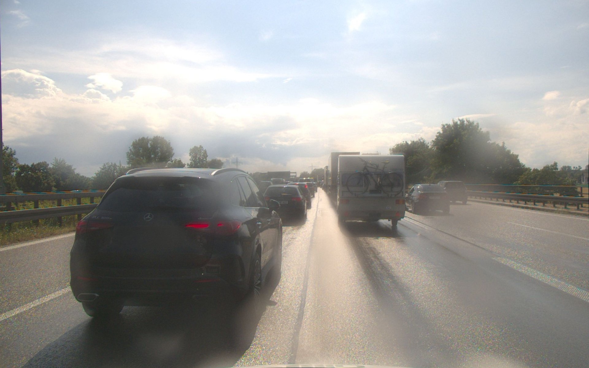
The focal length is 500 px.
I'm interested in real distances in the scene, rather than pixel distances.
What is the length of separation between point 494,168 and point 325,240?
5212cm

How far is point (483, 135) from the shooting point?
60033 millimetres

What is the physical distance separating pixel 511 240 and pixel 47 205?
1446 cm

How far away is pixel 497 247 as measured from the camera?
11689 mm

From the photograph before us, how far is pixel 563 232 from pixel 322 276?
32.8 ft

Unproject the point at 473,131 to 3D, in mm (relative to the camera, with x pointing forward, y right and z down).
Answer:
(59974, 21103, -5756)

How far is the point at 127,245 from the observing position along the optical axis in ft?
15.3

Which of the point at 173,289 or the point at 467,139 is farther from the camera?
the point at 467,139

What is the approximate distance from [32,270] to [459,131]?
59.4 meters

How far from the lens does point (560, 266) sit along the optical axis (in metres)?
8.97

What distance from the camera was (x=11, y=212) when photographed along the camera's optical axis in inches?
538

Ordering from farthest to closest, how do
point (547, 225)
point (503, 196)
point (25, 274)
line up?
point (503, 196) → point (547, 225) → point (25, 274)

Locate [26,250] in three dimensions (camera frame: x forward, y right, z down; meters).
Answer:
(11.68, -6.43, 1.56)

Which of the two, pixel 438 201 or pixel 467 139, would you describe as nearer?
pixel 438 201

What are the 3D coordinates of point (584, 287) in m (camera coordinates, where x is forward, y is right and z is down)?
(7.15, 4.11, 1.46)

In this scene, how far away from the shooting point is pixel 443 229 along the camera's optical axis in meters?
15.9

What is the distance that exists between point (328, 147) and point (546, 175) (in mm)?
27501

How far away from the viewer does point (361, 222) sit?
15.8 metres

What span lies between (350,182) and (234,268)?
11.6 metres

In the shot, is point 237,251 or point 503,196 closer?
point 237,251

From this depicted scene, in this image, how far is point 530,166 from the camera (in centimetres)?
6111

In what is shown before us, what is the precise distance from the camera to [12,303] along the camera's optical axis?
626cm

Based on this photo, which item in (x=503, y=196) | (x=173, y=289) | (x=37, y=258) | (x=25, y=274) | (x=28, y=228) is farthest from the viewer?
(x=503, y=196)
